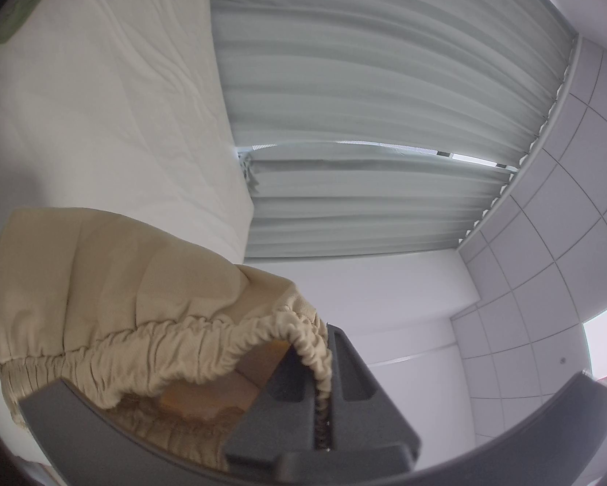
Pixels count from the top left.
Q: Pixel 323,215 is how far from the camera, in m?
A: 1.64
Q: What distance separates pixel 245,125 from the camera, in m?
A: 1.01
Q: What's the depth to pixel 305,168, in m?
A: 1.24
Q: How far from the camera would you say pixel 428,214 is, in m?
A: 1.63
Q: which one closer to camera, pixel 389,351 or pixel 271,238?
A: pixel 271,238
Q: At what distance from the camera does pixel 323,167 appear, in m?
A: 1.23
